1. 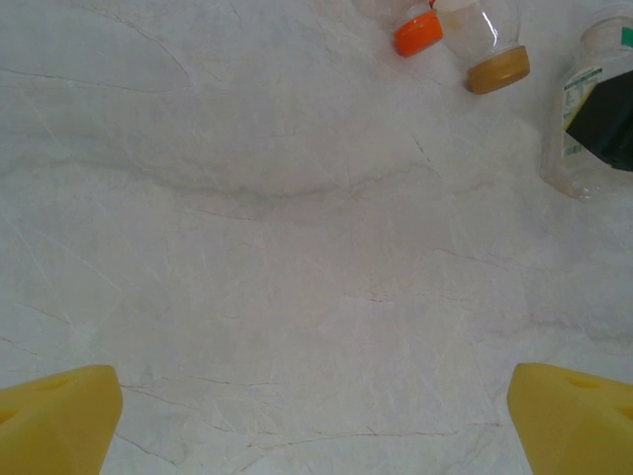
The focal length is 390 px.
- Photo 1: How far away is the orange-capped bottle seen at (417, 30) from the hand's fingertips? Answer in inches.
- ~9.9in
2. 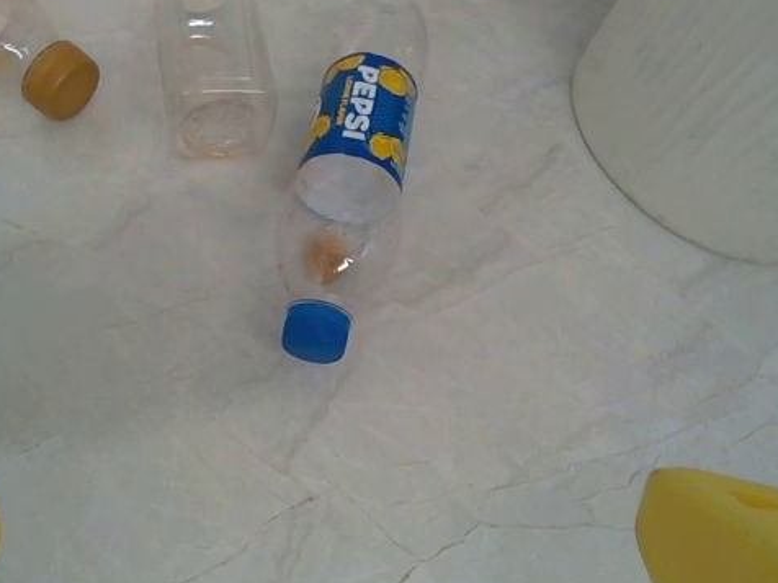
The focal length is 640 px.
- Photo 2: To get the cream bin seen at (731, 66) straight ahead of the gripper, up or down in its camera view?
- Up
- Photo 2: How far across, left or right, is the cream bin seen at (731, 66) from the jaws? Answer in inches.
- Right by 8.8in
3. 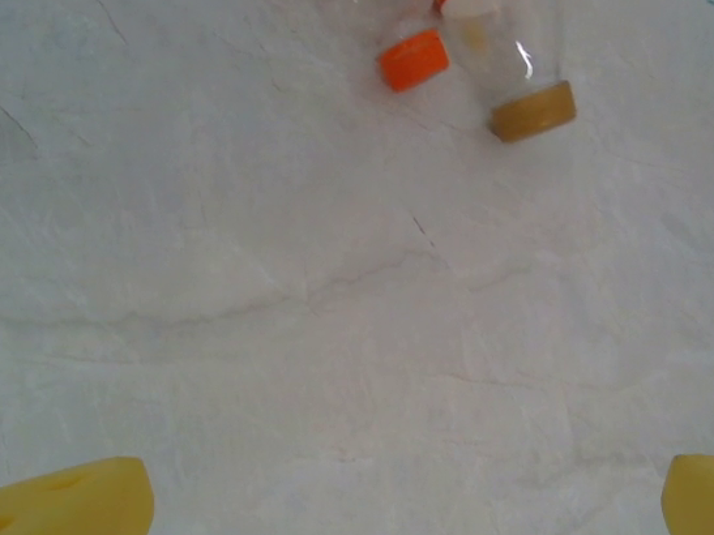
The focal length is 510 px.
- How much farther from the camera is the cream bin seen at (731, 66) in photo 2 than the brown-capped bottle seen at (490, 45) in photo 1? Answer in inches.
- 2.6in
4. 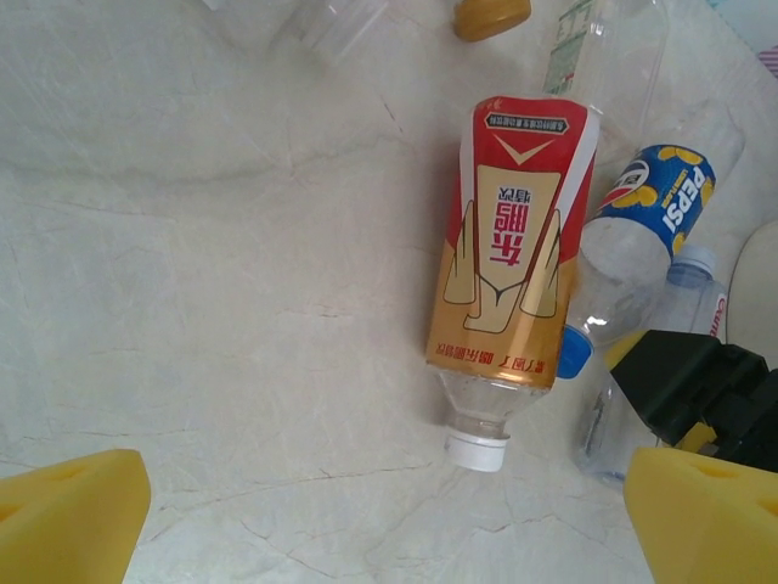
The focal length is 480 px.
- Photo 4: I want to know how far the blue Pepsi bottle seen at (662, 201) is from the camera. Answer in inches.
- ~11.3in
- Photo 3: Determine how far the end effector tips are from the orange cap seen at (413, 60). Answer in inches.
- ~7.6in
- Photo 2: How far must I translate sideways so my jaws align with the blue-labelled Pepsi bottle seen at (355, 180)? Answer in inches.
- Right by 0.9in
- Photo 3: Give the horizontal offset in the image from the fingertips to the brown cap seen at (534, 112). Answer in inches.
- Right by 2.5in
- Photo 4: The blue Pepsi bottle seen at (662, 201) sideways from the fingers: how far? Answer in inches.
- Right by 6.7in
